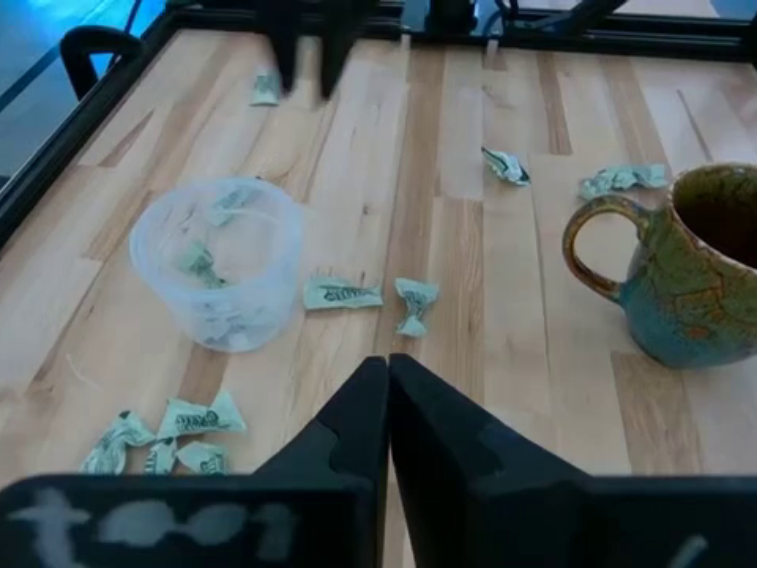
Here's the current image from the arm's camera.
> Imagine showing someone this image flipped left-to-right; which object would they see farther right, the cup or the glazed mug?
the cup
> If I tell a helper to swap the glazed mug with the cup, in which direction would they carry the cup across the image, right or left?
right
